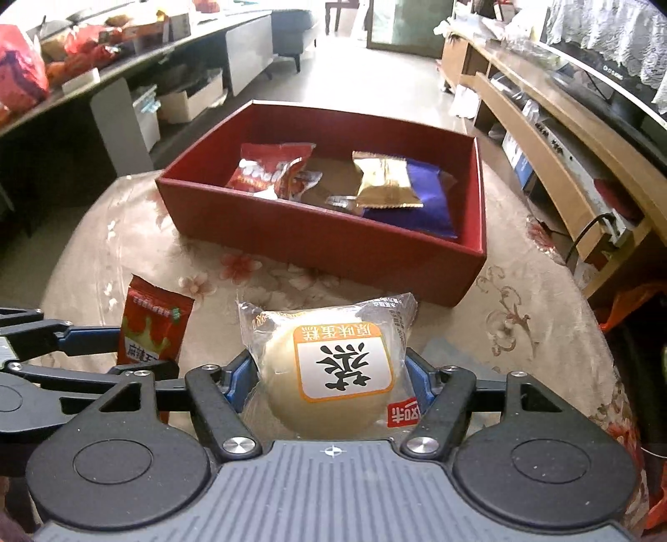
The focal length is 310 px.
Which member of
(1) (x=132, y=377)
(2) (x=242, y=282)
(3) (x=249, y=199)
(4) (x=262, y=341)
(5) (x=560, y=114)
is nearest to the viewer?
(1) (x=132, y=377)

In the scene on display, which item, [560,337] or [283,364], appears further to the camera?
[560,337]

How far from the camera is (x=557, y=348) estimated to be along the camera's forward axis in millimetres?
219

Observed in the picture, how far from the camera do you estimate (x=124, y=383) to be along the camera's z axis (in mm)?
73

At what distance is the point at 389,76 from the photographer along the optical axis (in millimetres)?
1464

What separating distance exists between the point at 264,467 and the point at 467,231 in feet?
0.802

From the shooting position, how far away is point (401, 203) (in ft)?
0.753

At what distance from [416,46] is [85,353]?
282.7 cm

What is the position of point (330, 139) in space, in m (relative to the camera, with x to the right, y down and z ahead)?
(-0.003, -0.167, 0.341)

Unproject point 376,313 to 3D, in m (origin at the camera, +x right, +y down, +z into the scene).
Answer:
(0.016, 0.012, 0.112)

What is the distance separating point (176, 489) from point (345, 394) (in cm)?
6.1

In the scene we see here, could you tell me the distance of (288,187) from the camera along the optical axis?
0.275m

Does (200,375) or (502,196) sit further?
(502,196)

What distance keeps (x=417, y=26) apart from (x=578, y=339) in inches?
107.16

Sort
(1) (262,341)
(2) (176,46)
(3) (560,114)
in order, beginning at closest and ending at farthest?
(1) (262,341) → (3) (560,114) → (2) (176,46)

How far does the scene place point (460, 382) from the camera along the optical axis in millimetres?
83

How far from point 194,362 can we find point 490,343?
0.234 m

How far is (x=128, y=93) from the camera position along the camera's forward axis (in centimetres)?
43.9

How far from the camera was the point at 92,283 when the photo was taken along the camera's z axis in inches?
9.96

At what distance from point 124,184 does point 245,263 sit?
0.250 m

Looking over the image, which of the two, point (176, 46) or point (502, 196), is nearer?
point (502, 196)

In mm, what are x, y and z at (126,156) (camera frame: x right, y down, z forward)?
(-426, -257, 499)

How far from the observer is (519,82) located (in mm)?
417
